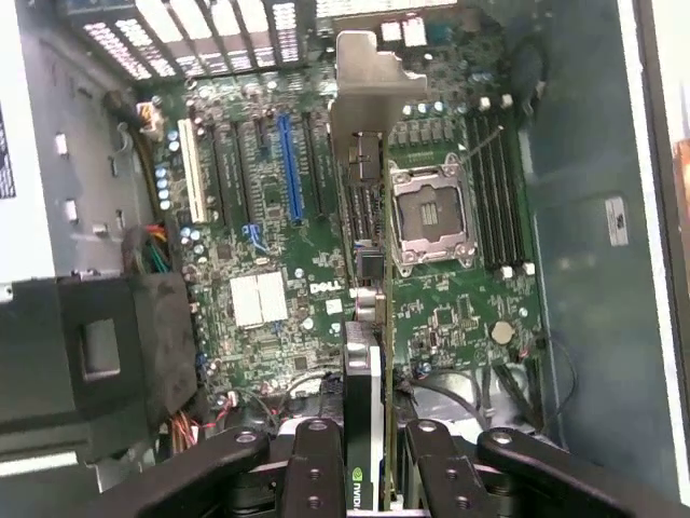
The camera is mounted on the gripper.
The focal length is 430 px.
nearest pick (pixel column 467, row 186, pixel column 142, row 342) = pixel column 142, row 342
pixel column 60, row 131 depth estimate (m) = 0.245
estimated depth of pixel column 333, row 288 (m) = 0.372
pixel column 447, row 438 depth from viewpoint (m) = 0.102
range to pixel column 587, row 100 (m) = 0.284
